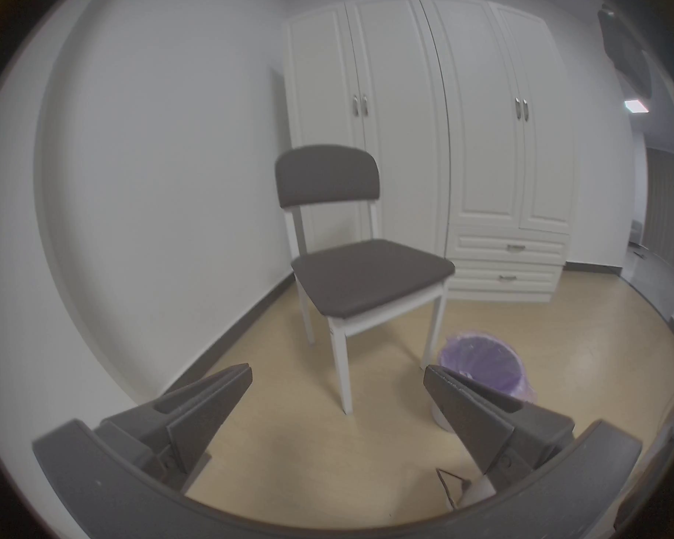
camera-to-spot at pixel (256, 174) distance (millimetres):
969
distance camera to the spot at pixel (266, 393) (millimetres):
604
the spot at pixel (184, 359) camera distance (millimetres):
588
